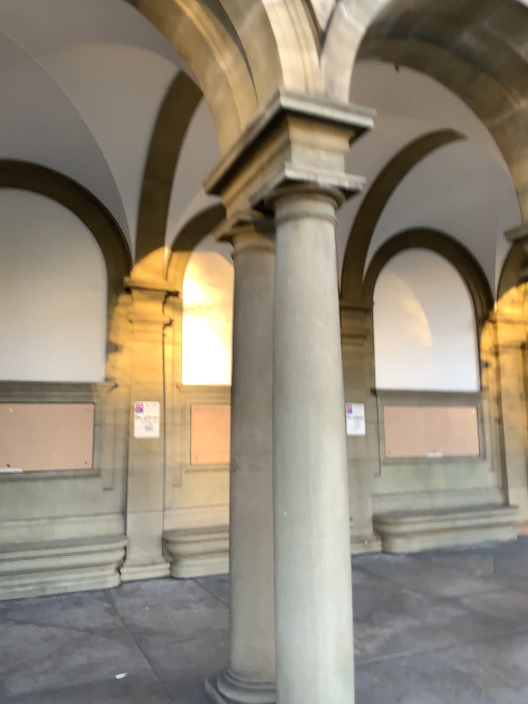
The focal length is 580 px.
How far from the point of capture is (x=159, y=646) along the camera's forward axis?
4.42 metres

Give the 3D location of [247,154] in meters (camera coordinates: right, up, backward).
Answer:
(-0.10, 1.21, -3.69)

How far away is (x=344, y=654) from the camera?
9.85 feet

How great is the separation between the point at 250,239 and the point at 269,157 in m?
0.61

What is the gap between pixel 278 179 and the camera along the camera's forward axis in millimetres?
3254

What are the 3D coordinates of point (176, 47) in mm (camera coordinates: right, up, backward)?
(-626, 2145, -4191)

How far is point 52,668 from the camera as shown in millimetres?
4082

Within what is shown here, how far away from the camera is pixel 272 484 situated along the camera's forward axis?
3344 millimetres

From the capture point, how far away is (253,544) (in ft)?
11.7

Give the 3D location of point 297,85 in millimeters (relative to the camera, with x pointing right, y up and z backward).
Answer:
(197, 1494, -3352)

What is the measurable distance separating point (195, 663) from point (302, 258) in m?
3.00

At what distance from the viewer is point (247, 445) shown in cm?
366

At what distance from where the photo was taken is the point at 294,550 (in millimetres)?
3006

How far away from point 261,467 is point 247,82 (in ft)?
8.10

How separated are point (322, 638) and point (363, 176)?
8.29 feet

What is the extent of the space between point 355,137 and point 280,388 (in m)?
1.52

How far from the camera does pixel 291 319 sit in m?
3.16

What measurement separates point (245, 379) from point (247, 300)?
1.72 feet
